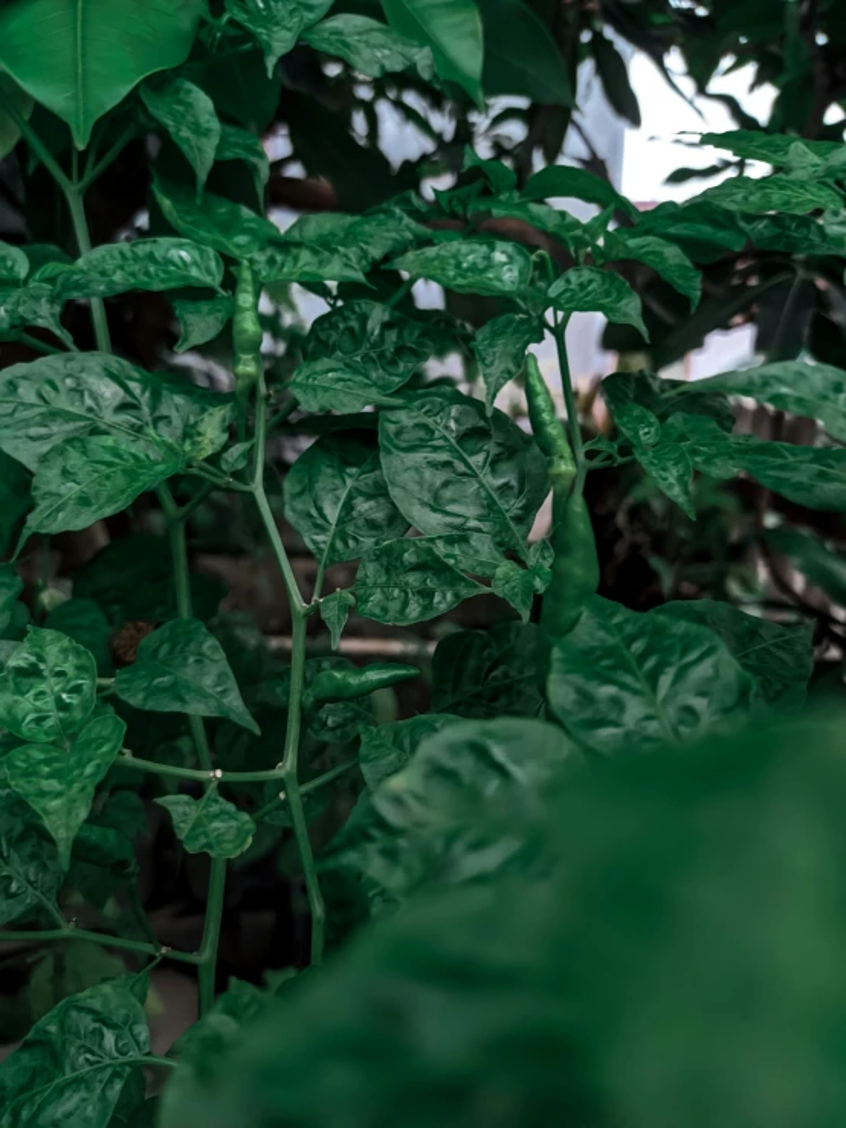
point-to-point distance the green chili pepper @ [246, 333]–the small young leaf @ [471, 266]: 7.5 cm.
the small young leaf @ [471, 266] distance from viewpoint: 47.6 cm.
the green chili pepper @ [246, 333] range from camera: 47.7 cm.
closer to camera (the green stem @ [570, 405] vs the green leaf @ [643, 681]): The green leaf.
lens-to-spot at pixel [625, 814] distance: 24.8 cm.
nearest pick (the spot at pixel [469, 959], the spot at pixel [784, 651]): The spot at pixel [469, 959].
